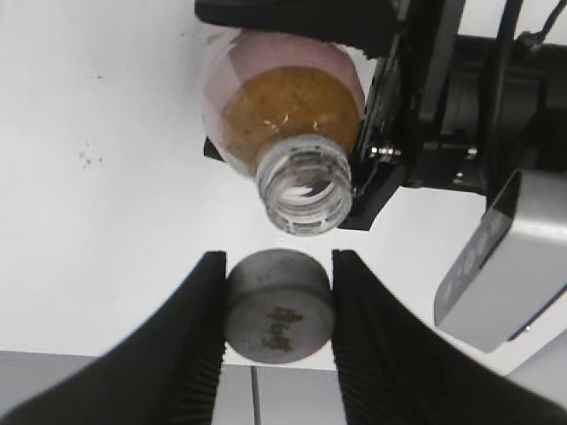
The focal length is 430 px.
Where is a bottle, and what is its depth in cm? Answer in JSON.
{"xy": [284, 96], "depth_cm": 14.2}
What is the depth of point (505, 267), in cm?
12.6
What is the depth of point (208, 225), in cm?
41.2
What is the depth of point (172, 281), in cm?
45.3
